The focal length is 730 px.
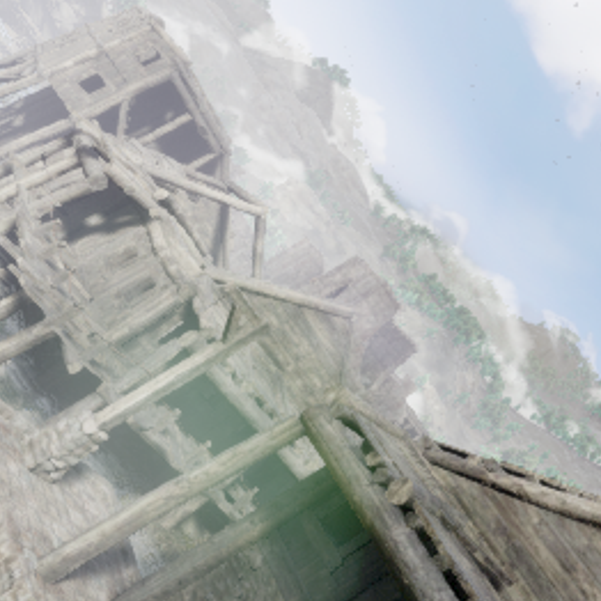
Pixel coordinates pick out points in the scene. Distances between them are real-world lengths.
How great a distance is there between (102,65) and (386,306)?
18.5 m

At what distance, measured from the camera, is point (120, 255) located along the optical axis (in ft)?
81.3

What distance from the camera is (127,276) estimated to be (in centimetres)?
2348

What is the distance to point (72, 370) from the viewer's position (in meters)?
18.4

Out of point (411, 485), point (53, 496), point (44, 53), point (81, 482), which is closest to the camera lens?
point (411, 485)

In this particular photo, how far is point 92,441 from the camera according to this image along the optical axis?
1496 centimetres

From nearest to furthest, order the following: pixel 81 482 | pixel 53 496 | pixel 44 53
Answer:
1. pixel 53 496
2. pixel 81 482
3. pixel 44 53

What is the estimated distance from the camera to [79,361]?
18.5m

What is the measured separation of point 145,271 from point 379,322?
68.3ft

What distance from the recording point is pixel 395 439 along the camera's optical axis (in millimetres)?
13948

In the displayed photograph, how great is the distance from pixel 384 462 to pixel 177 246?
1344cm

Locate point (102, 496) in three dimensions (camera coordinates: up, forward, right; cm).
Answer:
(-407, 1686, -389)

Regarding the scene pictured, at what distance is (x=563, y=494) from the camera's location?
1200cm

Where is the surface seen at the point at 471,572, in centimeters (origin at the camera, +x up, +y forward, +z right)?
(-413, 1098, 264)

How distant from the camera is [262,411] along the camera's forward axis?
72.0 ft

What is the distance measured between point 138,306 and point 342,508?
401 inches

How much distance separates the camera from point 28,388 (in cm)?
2095

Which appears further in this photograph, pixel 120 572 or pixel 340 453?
pixel 120 572

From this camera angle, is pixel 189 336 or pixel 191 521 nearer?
pixel 189 336

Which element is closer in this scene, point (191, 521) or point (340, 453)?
point (340, 453)

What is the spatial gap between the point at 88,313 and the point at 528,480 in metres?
14.0

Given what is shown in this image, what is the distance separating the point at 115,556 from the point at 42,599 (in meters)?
3.85

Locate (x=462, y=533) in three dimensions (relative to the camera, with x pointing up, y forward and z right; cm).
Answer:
(-389, 1210, 275)
